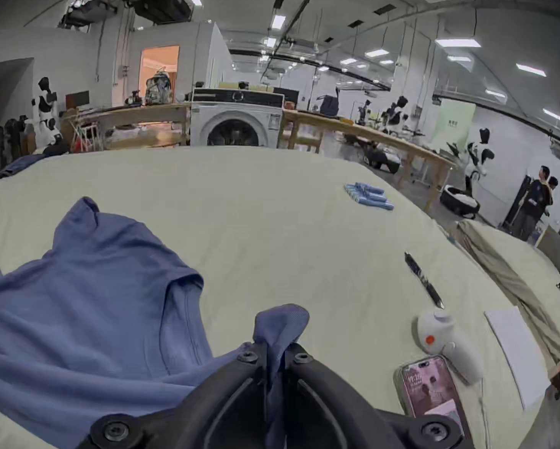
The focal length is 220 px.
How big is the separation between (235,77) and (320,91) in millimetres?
3071

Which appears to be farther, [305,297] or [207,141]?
[207,141]

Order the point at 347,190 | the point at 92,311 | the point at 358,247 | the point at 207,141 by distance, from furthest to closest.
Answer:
1. the point at 207,141
2. the point at 347,190
3. the point at 358,247
4. the point at 92,311

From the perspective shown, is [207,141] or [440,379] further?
[207,141]

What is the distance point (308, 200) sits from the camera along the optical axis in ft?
1.740

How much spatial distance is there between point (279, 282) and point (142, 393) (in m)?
0.214

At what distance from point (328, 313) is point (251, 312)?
0.097 m

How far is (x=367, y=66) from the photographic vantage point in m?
6.217

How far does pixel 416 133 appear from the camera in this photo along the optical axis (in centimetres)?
349.7

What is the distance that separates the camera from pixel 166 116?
1.324 meters

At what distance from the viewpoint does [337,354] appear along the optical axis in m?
0.205

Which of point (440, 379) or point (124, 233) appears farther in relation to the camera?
point (124, 233)

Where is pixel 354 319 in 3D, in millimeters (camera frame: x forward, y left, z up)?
(249, -96, -119)

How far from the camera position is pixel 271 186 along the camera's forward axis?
0.565m

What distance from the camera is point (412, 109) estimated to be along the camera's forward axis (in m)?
5.059

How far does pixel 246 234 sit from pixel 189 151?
611 mm

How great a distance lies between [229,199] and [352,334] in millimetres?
363

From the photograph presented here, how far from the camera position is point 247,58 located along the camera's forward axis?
623.4 cm

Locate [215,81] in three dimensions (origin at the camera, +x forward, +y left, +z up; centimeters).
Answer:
(608.7, 205.8, 479.7)

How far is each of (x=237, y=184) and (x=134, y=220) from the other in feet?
0.943

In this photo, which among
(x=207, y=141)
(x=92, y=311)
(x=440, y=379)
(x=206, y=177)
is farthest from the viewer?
(x=207, y=141)

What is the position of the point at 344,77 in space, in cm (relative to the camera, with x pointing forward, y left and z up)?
(666.7, -234.2, 544.5)

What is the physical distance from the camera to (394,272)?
13.38 inches
